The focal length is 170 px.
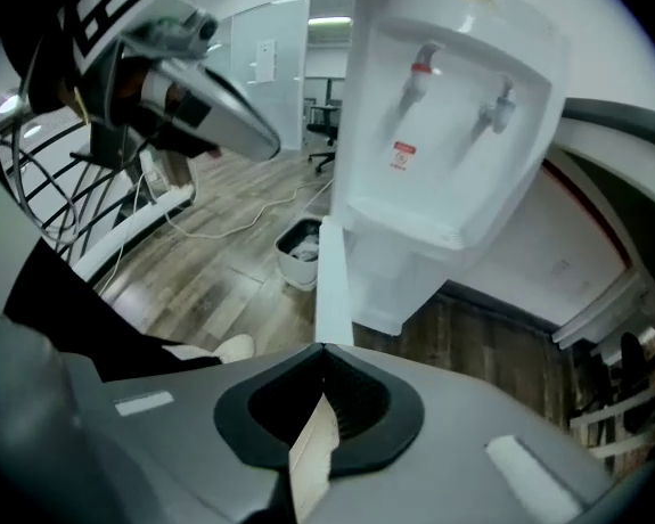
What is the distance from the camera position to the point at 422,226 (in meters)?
0.267

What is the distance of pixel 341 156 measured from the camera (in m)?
0.239

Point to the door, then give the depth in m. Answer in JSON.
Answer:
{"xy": [335, 286], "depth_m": 0.232}

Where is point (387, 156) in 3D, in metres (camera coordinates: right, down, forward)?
(0.097, -0.167, 0.238)

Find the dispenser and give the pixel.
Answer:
(449,111)

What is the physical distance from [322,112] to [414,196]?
65.59 inches

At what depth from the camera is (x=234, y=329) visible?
0.533 meters

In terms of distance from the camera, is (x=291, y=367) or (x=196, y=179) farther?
(x=196, y=179)

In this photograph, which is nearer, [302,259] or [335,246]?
[335,246]

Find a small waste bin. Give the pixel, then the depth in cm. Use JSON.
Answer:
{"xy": [300, 251], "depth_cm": 62.4}

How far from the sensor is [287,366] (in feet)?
0.258

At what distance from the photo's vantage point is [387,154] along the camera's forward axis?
23.6 cm

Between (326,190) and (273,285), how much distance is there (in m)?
0.946

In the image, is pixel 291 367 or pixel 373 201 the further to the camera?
pixel 373 201

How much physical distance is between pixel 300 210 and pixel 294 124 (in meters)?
1.782

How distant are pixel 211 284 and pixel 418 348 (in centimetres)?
84.9

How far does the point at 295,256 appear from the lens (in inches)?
22.72

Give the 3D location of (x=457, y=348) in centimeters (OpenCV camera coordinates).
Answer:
(51.4, 34.5, 54.9)

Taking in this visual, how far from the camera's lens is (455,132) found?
0.175 meters

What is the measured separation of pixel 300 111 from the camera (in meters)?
1.781
